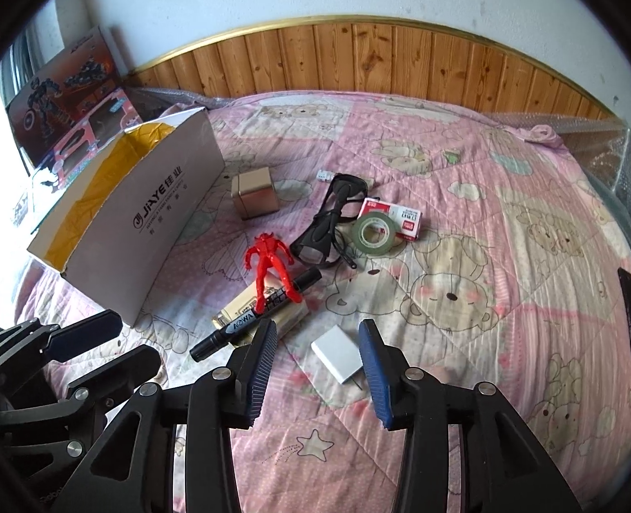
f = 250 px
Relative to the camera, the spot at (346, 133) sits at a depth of 43 centimetres.
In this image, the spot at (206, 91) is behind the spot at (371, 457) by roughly 45 centimetres.
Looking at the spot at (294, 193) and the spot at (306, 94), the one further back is the spot at (306, 94).
